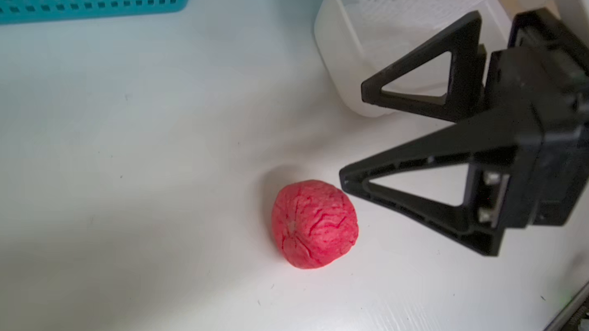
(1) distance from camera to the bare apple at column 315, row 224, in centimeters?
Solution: Approximately 22.2 cm.
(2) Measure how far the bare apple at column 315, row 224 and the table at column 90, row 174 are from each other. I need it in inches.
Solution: The distance is about 7.3 in.
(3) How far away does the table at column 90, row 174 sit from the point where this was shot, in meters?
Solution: 0.223 m or so.
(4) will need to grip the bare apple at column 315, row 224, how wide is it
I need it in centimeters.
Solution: Roughly 7.4 cm.
